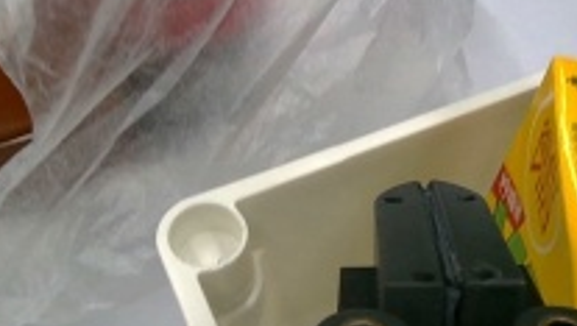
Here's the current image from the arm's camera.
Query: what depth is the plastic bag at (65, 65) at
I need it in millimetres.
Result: 140 mm
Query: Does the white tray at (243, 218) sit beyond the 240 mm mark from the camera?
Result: no
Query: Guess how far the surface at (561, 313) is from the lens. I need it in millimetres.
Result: 68 mm
